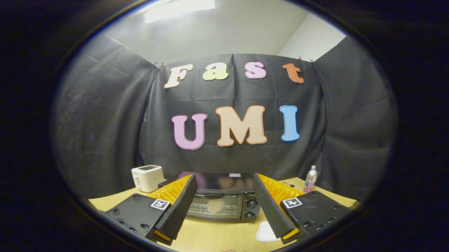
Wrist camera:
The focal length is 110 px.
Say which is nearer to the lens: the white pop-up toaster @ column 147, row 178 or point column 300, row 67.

That would be the white pop-up toaster @ column 147, row 178.

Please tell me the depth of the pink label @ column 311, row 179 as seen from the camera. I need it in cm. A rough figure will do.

Around 45 centimetres.

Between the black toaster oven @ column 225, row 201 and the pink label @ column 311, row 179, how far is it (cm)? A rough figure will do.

About 50 centimetres.

